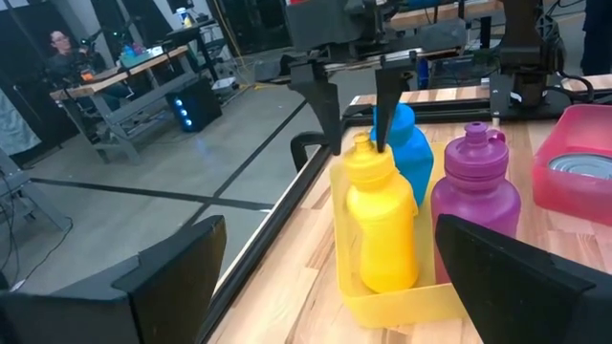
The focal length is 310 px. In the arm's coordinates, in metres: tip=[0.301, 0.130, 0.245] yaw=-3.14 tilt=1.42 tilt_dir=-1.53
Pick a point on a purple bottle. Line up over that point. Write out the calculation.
Purple bottle: pixel (474, 195)
Spot straight below the gripper: below the picture
Offset right in the picture ≈ 0.105 m
Offset up in the picture ≈ 0.128 m
Picture right, in the arm's axes = (cos(yaw), sin(yaw)) = (cos(-3.14), sin(-3.14)) = (-1.000, -0.002)
Picture up, in the arm's axes = (-sin(yaw), cos(yaw)) = (0.002, -1.000)
Move = offset right × picture right + offset up × picture up = 0.105 × (-1.000, -0.002) + 0.128 × (0.002, -1.000) = (-0.105, -0.128) m
Target = tip + move = (0.301, 0.130) + (-0.105, -0.128) = (0.196, 0.002) m
Distance to move = √((-0.105)² + (-0.128)²) = 0.166 m
Lined up already (within 0.02 m)? 0.166 ≥ 0.02, so no
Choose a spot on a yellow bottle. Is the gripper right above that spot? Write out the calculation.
Yellow bottle: pixel (381, 204)
Spot straight below the gripper: below the picture
Offset right in the picture ≈ 0.031 m
Offset up in the picture ≈ 0.154 m
Picture right, in the arm's axes = (cos(yaw), sin(yaw)) = (cos(-3.14), sin(-3.14)) = (-1.000, -0.002)
Picture up, in the arm's axes = (-sin(yaw), cos(yaw)) = (0.002, -1.000)
Move = offset right × picture right + offset up × picture up = 0.031 × (-1.000, -0.002) + 0.154 × (0.002, -1.000) = (-0.031, -0.154) m
Target = tip + move = (0.301, 0.130) + (-0.031, -0.154) = (0.270, -0.024) m
Distance to move = √((-0.031)² + (-0.154)²) = 0.157 m
Lined up (within 0.02 m)? 0.157 ≥ 0.02, so no
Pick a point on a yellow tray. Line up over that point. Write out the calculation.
Yellow tray: pixel (427, 302)
Spot straight below the gripper: below the picture
Offset right in the picture ≈ 0.053 m
Offset up in the picture ≈ 0.116 m
Picture right, in the arm's axes = (cos(yaw), sin(yaw)) = (cos(-3.14), sin(-3.14)) = (-1.000, -0.002)
Picture up, in the arm's axes = (-sin(yaw), cos(yaw)) = (0.002, -1.000)
Move = offset right × picture right + offset up × picture up = 0.053 × (-1.000, -0.002) + 0.116 × (0.002, -1.000) = (-0.053, -0.116) m
Target = tip + move = (0.301, 0.130) + (-0.053, -0.116) = (0.248, 0.014) m
Distance to move = √((-0.053)² + (-0.116)²) = 0.128 m
Lined up already (within 0.02 m)? 0.128 ≥ 0.02, so no
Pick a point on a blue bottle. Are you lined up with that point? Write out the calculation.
Blue bottle: pixel (413, 156)
Spot straight below the gripper: below the picture
Offset right in the picture ≈ 0.091 m
Offset up in the picture ≈ 0.265 m
Picture right, in the arm's axes = (cos(yaw), sin(yaw)) = (cos(-3.14), sin(-3.14)) = (-1.000, -0.002)
Picture up, in the arm's axes = (-sin(yaw), cos(yaw)) = (0.002, -1.000)
Move = offset right × picture right + offset up × picture up = 0.091 × (-1.000, -0.002) + 0.265 × (0.002, -1.000) = (-0.090, -0.265) m
Target = tip + move = (0.301, 0.130) + (-0.090, -0.265) = (0.211, -0.135) m
Distance to move = √((-0.090)² + (-0.265)²) = 0.280 m
Lined up (within 0.02 m)? 0.280 ≥ 0.02, so no
